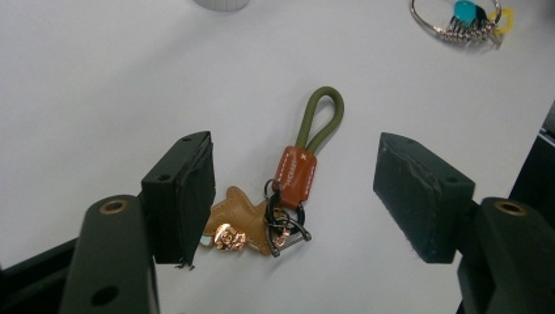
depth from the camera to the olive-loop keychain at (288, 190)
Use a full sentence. The camera is separated from the olive-loop keychain at (288, 190) by 0.183 m.
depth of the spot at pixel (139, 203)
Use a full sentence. The camera is separated from the spot at pixel (139, 203) by 0.074 m.
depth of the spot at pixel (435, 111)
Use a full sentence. The camera is separated from the spot at pixel (435, 111) by 0.252 m.
